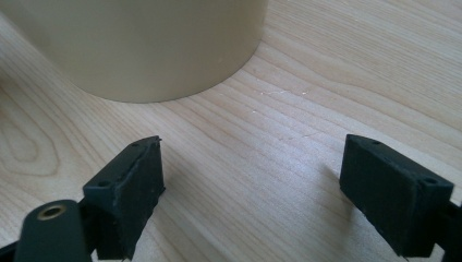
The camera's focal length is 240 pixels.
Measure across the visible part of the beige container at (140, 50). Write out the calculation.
Actual span ≈ 10.1 cm
Edges: (40, 51), (253, 51)
Apparent span = 253 - 40 = 213 px
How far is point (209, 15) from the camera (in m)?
0.09
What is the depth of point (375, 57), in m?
0.14
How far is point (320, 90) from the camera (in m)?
0.13
